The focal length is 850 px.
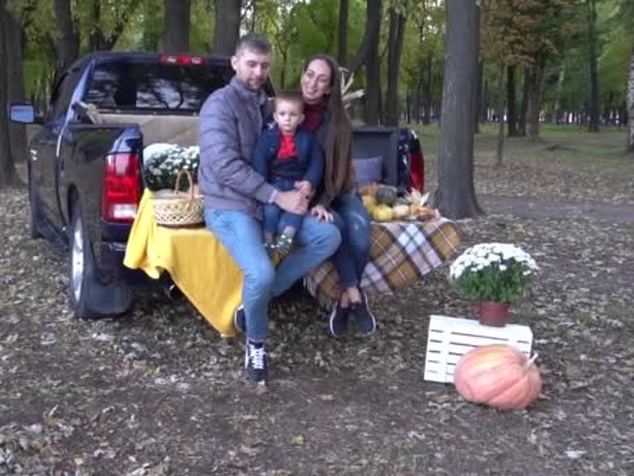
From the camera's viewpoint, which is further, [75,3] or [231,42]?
[75,3]

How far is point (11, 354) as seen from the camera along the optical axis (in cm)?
518

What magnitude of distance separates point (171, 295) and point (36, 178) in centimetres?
306

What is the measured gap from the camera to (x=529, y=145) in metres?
31.5

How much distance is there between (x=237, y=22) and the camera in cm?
1259

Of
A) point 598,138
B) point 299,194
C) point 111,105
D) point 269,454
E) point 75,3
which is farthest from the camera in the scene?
point 598,138

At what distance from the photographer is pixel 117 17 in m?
24.6

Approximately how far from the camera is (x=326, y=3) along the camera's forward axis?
3231cm

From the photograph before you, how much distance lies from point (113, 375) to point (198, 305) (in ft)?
2.08

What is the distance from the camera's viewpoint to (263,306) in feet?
15.0

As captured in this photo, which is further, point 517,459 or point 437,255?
point 437,255

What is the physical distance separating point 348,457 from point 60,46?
57.4 ft

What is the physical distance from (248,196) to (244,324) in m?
0.78

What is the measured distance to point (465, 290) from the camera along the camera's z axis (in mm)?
4921

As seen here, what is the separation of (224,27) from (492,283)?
877 cm

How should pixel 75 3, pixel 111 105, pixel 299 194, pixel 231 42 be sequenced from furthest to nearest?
pixel 75 3 > pixel 231 42 > pixel 111 105 > pixel 299 194

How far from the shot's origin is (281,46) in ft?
128

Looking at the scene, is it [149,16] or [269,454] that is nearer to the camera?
[269,454]

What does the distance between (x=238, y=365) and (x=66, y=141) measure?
227 cm

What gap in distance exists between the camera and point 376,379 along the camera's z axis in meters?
4.94

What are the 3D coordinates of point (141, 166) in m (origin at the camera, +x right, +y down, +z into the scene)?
(-1.03, -0.42, 4.96)

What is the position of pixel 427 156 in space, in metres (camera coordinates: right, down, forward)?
(3.35, -2.47, 25.98)

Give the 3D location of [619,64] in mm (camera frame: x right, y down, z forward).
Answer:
(17349, -9939, 49470)
